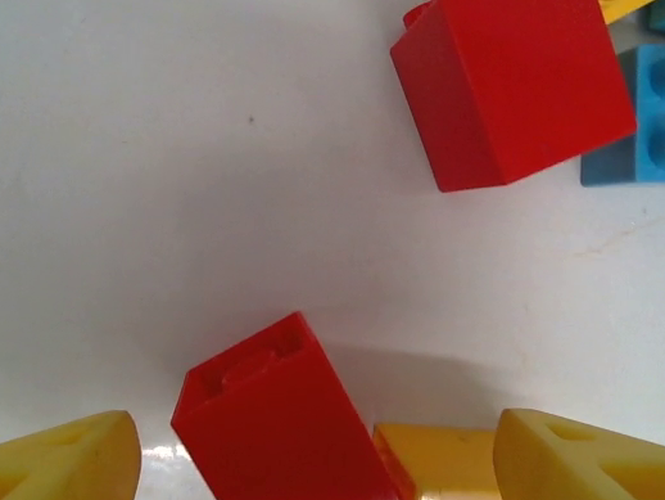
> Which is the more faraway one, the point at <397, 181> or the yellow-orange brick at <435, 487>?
the point at <397, 181>
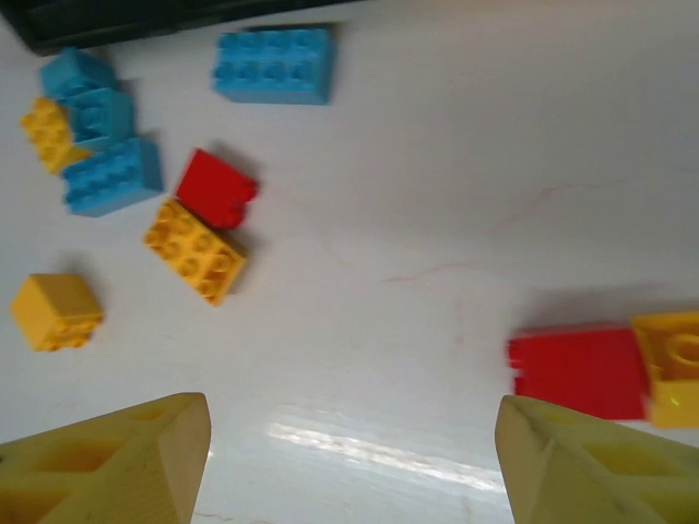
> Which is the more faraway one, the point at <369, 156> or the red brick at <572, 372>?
the point at <369, 156>
